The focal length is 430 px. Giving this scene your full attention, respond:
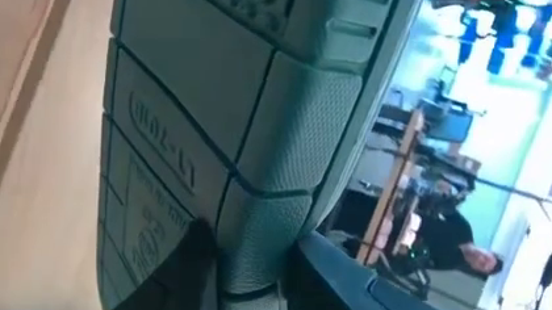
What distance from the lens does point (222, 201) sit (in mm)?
94

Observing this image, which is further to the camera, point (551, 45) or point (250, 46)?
point (551, 45)

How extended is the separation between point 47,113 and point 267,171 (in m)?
0.354

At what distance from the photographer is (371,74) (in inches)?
3.34

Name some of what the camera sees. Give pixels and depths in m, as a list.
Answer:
- treaded underside (195, 105): 0.103 m
- sole (247, 243): 0.090 m

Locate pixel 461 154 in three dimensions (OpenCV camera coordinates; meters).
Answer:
(1.401, 0.000, 3.484)

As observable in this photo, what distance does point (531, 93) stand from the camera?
3.540 meters

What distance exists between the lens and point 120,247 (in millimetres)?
146

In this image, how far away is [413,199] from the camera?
10.550 feet

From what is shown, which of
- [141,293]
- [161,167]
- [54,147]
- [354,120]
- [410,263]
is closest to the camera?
[141,293]

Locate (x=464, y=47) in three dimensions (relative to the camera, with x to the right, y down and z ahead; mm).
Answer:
(1461, -836, 3611)

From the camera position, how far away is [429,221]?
3.317 meters

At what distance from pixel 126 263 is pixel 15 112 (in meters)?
0.272

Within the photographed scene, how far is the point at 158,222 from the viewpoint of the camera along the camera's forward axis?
12.0cm

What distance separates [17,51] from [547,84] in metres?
3.932

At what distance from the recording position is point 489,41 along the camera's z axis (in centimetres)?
357.4

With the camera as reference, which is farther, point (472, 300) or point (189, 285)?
point (472, 300)

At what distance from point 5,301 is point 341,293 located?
0.429 metres
